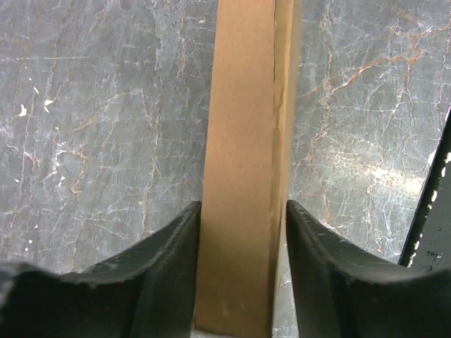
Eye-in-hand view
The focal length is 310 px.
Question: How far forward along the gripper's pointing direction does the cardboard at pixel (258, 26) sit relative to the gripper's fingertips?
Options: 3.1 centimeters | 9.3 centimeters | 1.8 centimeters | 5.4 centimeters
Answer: 5.4 centimeters

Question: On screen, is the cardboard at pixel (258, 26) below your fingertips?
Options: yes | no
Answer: no

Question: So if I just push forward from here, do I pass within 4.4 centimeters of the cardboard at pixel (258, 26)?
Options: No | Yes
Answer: No

